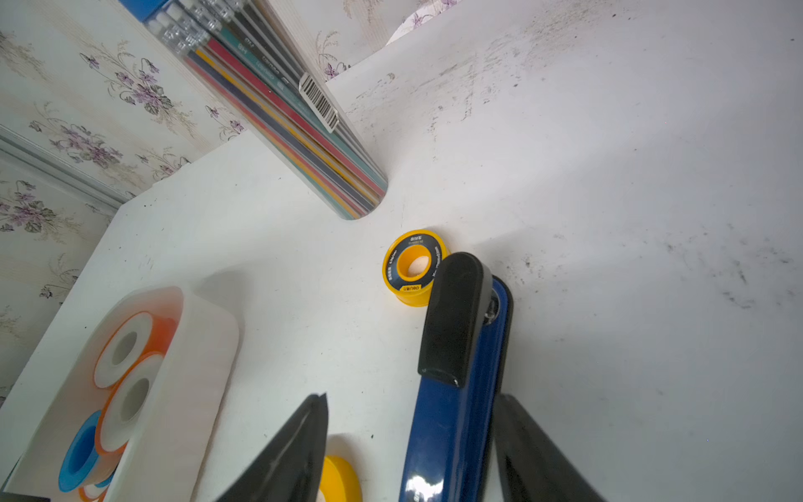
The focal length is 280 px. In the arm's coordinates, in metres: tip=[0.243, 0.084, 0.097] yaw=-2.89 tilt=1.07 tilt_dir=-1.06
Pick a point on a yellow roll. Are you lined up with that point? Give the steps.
Yellow roll: at (416, 253)
Going straight down, the gripper lands at: (448, 417)
Offset right in the picture ≈ -0.030 m
Offset up in the picture ≈ 0.110 m
Picture right, in the arm's axes = (cos(yaw), sin(yaw)) = (cos(-2.89), sin(-2.89)) = (-0.969, -0.249)
Picture up, in the arm's axes = (-sin(yaw), cos(yaw)) = (0.249, -0.969)
Move = offset right · picture right + offset up · picture up = -0.030 · (-0.969, -0.249) + 0.110 · (0.249, -0.969) = (0.056, -0.099) m
New position = tip + move = (0.243, 0.084) + (0.056, -0.099) = (0.299, -0.015) m
Distance to move = √(0.056² + (-0.099)²) = 0.114 m
Lined up (within 0.02 m)? 0.114 ≥ 0.02, so no
